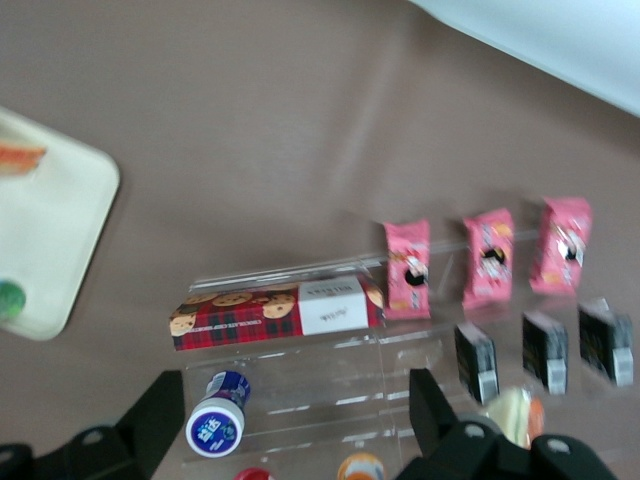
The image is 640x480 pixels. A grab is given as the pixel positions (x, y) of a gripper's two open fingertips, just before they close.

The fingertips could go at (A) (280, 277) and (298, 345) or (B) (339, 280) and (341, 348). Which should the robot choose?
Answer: A

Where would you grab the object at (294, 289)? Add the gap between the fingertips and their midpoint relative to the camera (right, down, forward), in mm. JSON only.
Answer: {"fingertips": [[270, 279], [286, 346]], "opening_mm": 84, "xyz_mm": [-54, 86, 456]}

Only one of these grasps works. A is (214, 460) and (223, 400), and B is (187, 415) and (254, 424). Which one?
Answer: B

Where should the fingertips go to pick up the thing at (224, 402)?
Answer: [[186, 405], [254, 427]]

